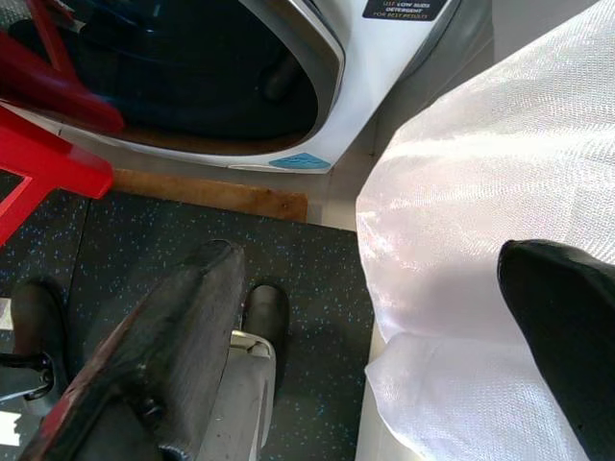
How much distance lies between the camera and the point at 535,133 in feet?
0.498

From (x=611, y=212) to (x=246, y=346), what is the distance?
0.272 metres

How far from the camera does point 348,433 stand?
2.044ft

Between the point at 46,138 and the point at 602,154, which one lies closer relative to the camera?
the point at 602,154

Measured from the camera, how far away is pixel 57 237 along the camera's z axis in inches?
23.88

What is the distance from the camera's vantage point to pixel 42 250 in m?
0.603

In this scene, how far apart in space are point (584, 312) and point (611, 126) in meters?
0.087

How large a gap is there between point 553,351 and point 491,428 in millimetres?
53

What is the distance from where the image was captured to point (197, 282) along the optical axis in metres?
0.071

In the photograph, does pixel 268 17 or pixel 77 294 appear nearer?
pixel 268 17

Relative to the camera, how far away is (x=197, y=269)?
0.075 m

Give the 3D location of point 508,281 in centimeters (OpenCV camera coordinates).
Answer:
(5.1, 1.5, 9.9)

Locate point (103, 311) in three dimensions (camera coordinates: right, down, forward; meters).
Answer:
(-0.327, 0.138, 0.600)

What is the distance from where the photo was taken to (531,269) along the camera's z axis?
0.290 ft

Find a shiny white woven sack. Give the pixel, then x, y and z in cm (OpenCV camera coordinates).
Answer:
[481, 193], at (7.8, -1.4, 17.4)

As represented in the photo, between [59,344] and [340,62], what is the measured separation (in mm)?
579

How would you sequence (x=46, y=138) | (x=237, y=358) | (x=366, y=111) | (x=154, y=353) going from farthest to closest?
1. (x=46, y=138)
2. (x=366, y=111)
3. (x=237, y=358)
4. (x=154, y=353)

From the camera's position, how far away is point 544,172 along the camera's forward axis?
5.56 inches
